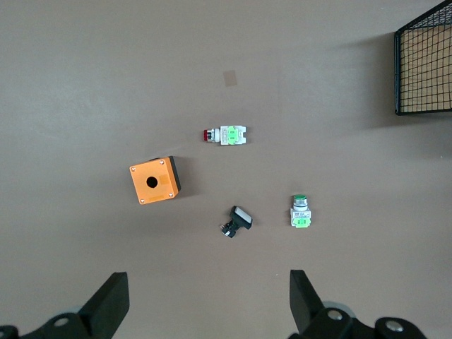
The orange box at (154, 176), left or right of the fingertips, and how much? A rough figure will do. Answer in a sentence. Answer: In the left-right direction, the orange box at (154, 176) is displaced from the claw by 13 centimetres left.
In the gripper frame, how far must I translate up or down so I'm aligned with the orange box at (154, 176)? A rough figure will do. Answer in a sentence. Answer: In the gripper frame, the orange box at (154, 176)'s up/down displacement from the approach line is 2 centimetres up.
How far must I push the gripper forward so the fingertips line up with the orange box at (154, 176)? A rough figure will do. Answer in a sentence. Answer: In the gripper's forward direction, the gap from the tips to the orange box at (154, 176) measures 35 centimetres.
